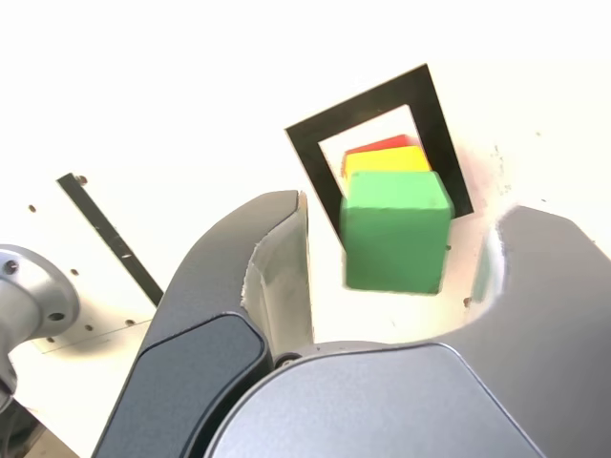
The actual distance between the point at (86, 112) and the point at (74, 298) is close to 0.18 meters.
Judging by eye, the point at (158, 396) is 0.06 meters from the camera.
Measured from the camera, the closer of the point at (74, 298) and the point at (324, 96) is the point at (324, 96).
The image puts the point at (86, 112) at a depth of 0.27 meters.
